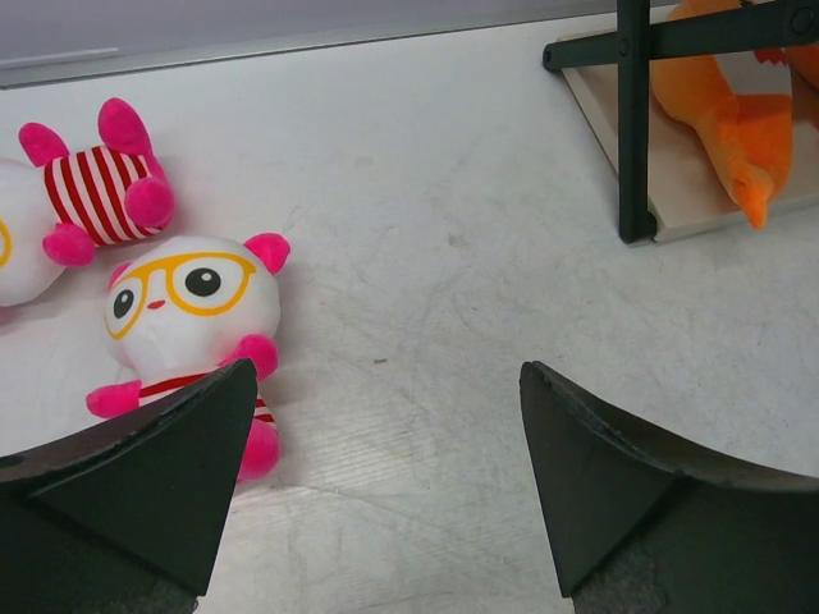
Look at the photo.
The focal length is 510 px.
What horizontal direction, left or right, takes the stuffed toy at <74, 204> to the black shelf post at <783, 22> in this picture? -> right
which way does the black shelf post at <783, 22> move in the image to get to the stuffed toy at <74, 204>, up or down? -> down
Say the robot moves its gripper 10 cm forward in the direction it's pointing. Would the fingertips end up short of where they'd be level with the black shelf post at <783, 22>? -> yes
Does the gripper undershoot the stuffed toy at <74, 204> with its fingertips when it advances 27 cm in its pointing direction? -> no
